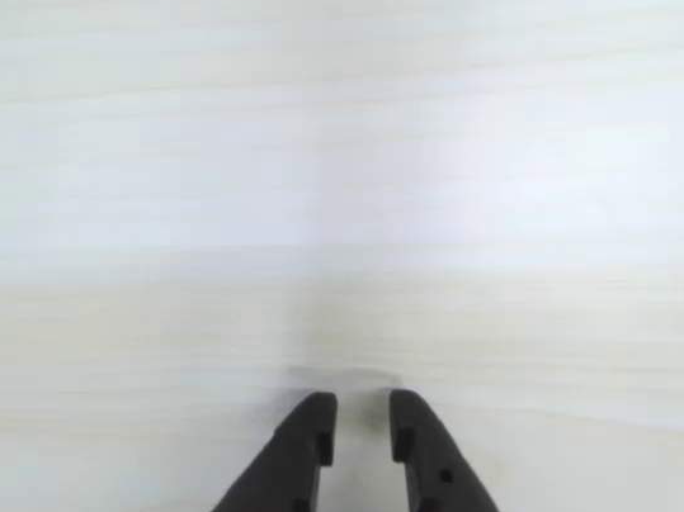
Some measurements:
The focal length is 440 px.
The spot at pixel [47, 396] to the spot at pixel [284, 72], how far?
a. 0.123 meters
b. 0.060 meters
a.
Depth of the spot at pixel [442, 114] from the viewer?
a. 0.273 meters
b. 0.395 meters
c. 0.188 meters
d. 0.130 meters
d.
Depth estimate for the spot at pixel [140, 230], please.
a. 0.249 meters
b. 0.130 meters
b.
